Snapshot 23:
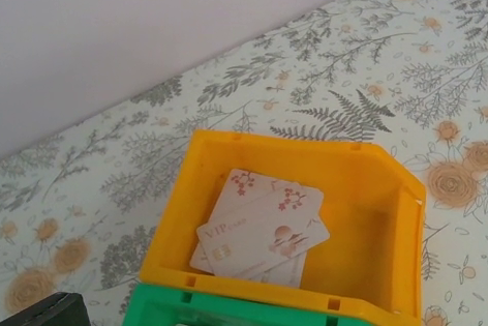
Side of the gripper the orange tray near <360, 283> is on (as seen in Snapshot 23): right
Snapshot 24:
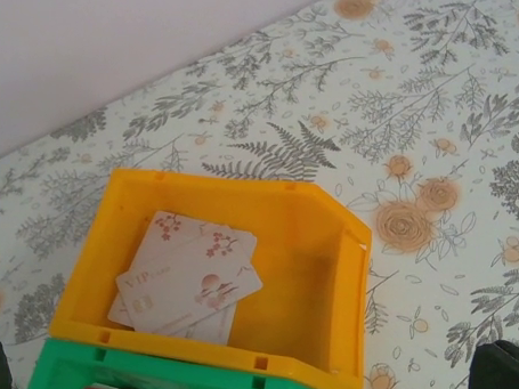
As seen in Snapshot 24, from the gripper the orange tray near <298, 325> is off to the right.
